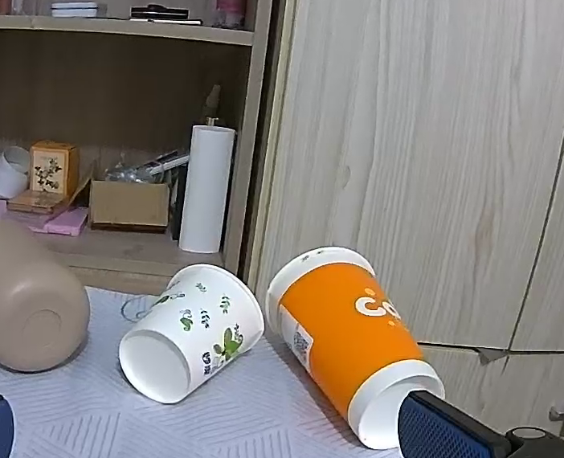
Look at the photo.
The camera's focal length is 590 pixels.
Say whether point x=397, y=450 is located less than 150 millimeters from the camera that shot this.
nope
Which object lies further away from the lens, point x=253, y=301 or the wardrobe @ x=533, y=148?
the wardrobe @ x=533, y=148
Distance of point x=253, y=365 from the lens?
409 millimeters
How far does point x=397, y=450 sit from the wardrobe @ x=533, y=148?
519 millimeters
